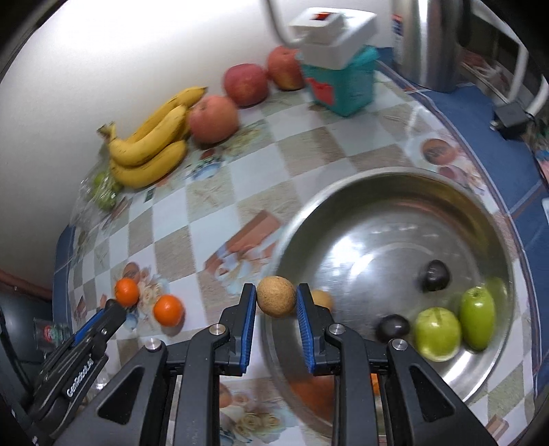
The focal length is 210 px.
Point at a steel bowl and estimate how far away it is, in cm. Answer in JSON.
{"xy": [343, 191], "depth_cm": 16.5}
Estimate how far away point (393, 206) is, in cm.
17.0
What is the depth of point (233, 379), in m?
0.172
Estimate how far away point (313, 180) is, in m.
0.210
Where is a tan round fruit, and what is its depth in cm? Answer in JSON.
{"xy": [277, 301], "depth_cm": 11.8}
